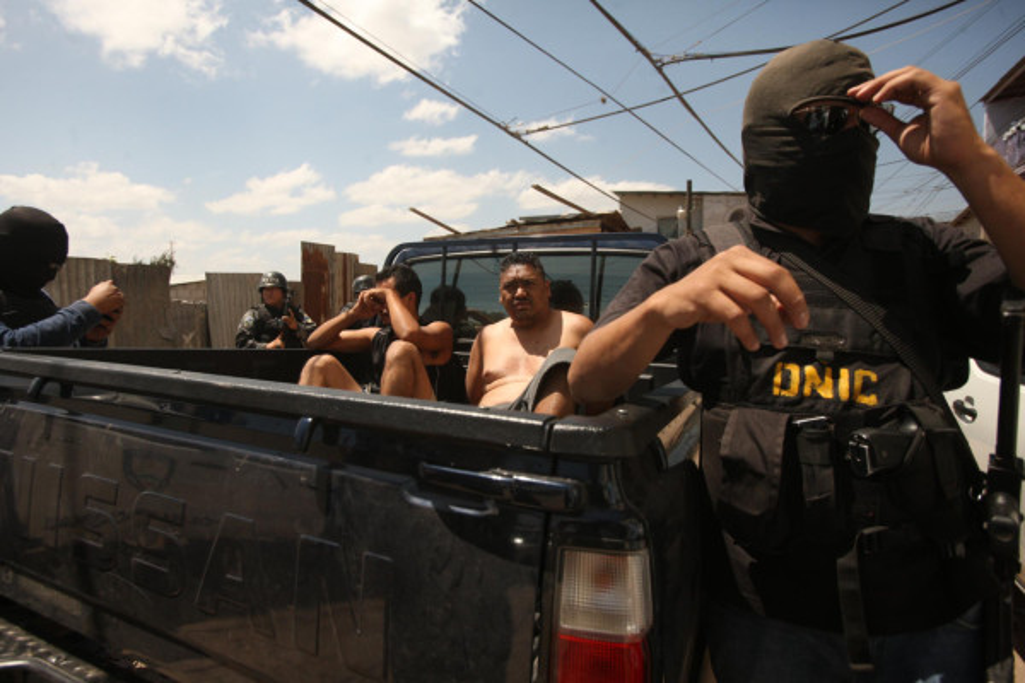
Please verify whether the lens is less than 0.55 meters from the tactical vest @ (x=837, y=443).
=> Nope
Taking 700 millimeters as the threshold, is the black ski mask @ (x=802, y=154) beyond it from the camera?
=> Yep
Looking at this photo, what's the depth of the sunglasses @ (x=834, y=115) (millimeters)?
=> About 1014 millimeters
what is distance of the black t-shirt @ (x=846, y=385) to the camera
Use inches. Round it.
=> About 38 inches
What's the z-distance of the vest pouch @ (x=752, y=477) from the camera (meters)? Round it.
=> About 0.94 meters
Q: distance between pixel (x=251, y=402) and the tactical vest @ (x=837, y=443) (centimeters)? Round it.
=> About 83 centimeters
